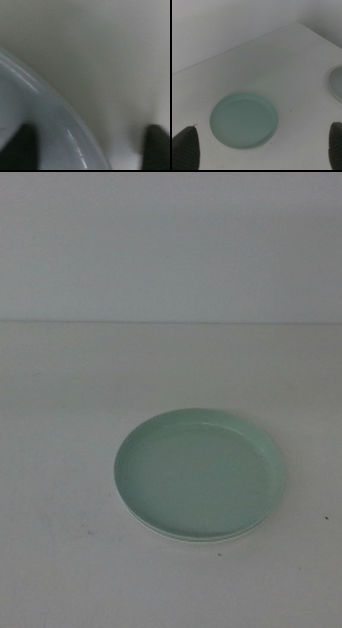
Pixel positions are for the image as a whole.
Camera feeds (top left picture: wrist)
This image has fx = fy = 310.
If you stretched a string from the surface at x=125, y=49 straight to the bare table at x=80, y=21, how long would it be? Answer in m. 0.019m.
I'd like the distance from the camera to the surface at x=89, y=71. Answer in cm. 11.7cm.
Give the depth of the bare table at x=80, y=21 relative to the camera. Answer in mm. 108mm.
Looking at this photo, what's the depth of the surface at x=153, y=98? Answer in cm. 12.2cm.
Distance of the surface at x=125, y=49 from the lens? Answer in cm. 11.2cm.
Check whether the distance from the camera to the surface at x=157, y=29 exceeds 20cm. Nope.
